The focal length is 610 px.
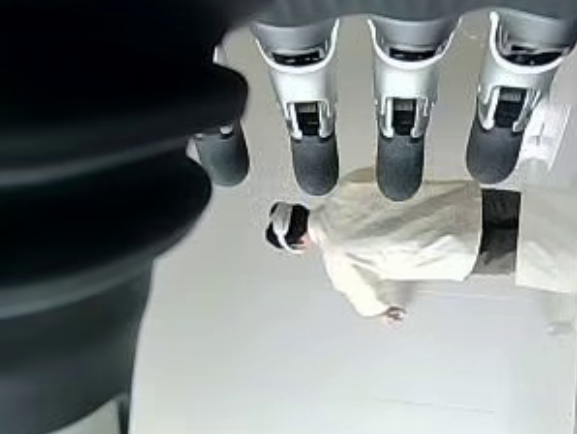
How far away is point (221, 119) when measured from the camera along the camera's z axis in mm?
68

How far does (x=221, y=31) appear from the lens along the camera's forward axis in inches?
2.66

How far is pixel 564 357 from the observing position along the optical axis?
23.70 inches

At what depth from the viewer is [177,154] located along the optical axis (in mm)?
65

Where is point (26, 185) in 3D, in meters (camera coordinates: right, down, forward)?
(-0.021, -0.002, 0.053)

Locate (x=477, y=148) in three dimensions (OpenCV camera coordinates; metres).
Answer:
(0.054, -0.019, 0.169)

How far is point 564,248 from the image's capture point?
66.1 cm

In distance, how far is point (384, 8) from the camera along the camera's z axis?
0.299ft

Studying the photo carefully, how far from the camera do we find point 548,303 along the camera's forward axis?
2.362 feet

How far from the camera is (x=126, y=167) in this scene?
0.059 m

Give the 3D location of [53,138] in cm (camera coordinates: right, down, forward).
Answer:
(-1.9, -0.6, 5.2)

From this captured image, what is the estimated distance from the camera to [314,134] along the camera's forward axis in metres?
0.185
